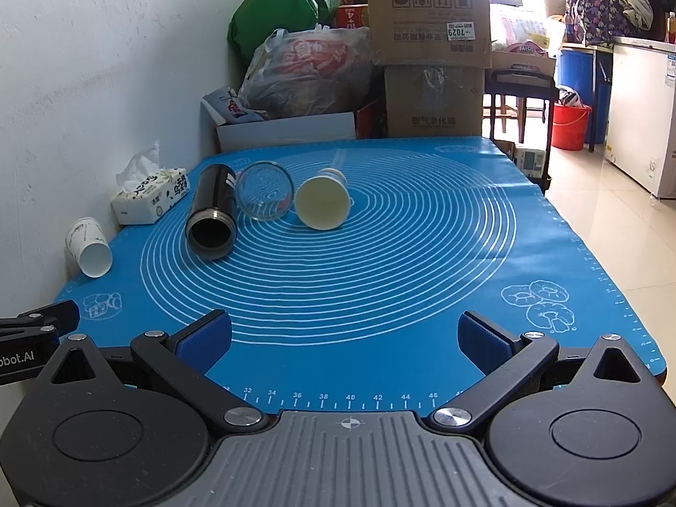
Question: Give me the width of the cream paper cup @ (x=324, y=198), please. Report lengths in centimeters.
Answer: About 7.0cm across.

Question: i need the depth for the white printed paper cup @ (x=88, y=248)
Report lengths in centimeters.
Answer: About 35.6cm from the camera.

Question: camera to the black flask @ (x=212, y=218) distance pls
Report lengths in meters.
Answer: Estimated at 0.369m.

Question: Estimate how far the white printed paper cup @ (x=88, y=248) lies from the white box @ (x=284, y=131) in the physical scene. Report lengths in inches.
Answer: About 20.6in.

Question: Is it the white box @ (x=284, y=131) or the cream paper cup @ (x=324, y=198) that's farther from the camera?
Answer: The white box is the more distant one.

